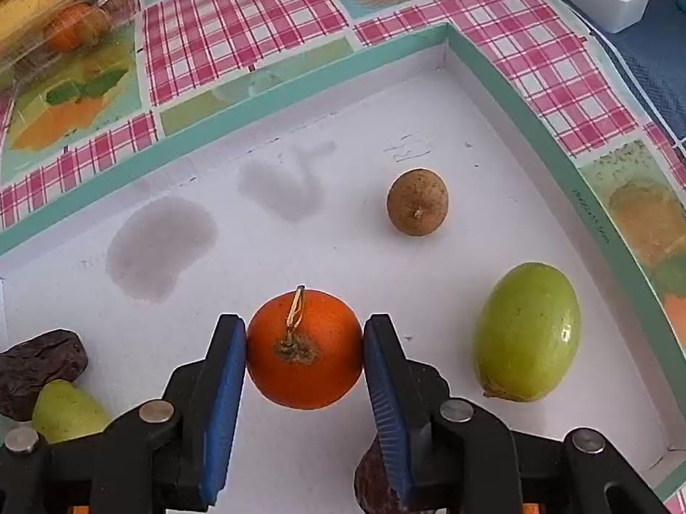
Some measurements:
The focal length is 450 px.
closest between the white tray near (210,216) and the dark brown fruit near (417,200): dark brown fruit
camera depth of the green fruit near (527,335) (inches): 5.0
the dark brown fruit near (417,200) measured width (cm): 2.4
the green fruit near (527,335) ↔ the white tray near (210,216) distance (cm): 14.4
